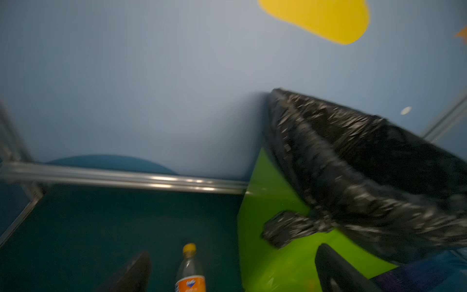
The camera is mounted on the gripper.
How far would the fingers have to move in a straight line to touch the tall lime-green plastic bin at [275, 268]? 9.5 in
